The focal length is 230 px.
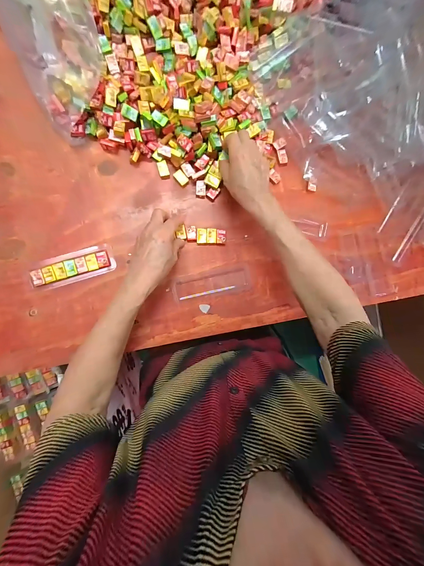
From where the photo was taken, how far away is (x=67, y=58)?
358 mm

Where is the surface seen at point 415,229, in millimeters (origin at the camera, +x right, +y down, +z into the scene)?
(399, -104, 445)

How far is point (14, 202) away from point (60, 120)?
153mm

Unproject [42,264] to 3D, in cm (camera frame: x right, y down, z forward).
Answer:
(-27.2, -3.0, 36.7)

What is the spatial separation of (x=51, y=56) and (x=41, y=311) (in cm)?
39.2

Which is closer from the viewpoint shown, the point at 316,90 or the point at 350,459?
the point at 350,459

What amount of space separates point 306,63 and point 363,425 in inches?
22.77

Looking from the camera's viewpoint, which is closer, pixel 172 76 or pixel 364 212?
pixel 172 76

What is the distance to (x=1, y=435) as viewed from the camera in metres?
0.584

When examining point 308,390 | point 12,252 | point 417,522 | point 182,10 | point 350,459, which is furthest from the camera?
point 182,10

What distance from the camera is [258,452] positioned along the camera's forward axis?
226 mm

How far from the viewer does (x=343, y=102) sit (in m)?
0.393

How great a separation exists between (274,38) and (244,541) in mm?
685

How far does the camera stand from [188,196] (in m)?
0.405

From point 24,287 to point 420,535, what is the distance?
50.7cm

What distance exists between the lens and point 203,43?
40.0 cm

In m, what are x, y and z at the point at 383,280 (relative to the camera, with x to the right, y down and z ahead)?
(0.328, -0.006, 0.436)

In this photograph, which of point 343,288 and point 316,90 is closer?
point 343,288

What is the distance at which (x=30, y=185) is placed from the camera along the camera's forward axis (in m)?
0.379

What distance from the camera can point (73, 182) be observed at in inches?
15.12

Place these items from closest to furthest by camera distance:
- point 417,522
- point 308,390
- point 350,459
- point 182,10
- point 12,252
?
point 417,522, point 350,459, point 308,390, point 12,252, point 182,10

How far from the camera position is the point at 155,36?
1.292ft

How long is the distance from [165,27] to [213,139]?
0.713 feet
